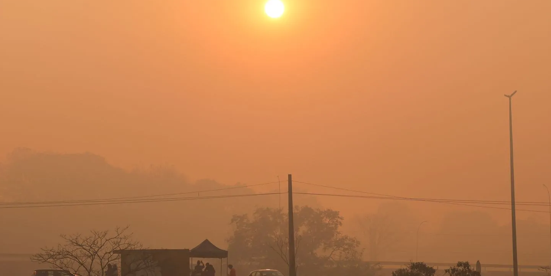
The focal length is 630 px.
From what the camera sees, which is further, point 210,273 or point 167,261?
point 210,273

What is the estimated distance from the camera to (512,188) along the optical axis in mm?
39929

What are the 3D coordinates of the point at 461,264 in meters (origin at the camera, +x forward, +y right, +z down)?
(30.59, 9.07, 6.16)

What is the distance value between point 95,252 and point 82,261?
3.24 metres

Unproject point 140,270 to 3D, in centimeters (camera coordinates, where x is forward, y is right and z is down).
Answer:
(3158, -674, 658)

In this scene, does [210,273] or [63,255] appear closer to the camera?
[63,255]

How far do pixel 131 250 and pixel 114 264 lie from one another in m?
2.28

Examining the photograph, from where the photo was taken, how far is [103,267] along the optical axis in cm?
2809

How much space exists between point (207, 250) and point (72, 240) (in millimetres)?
10824

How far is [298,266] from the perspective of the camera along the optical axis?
79604mm

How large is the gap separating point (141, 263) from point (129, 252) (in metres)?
0.77

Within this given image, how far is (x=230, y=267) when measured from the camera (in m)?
39.5

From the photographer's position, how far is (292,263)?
1580 inches

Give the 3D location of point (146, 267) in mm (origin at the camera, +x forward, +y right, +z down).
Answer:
(31719, -6459, 6498)

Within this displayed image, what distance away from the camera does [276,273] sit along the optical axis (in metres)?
39.9

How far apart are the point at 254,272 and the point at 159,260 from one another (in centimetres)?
868

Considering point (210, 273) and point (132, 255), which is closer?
point (132, 255)

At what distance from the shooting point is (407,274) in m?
29.7

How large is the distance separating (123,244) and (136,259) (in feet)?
19.7

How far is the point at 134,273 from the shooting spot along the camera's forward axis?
104 ft

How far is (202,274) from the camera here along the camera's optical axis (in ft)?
127
